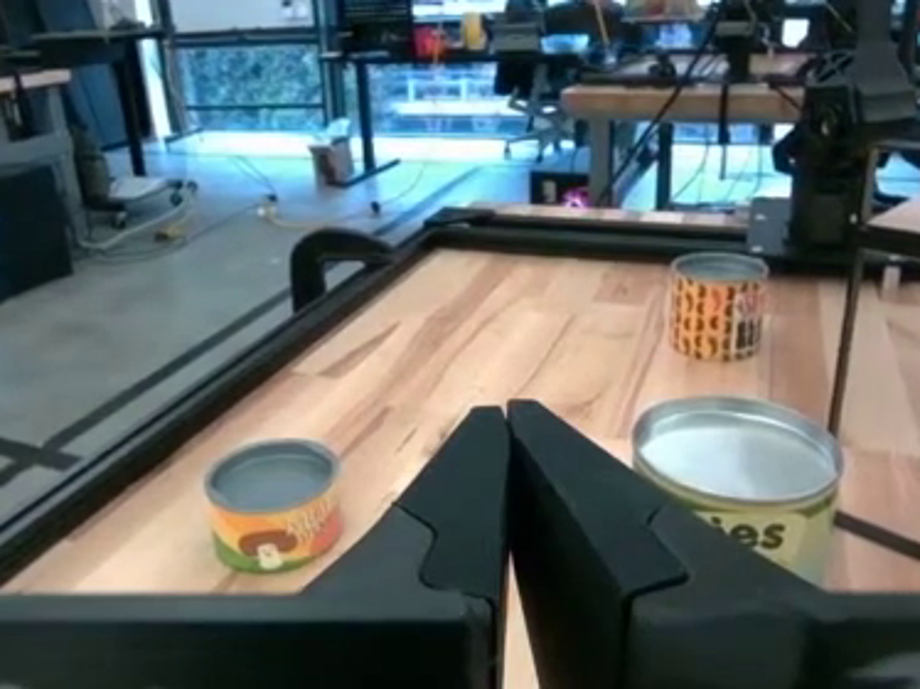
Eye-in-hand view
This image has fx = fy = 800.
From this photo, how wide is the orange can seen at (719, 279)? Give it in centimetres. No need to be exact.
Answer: 6
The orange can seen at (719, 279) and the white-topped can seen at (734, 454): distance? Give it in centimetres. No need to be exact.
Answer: 29
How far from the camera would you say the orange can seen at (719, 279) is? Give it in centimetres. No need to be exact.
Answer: 53
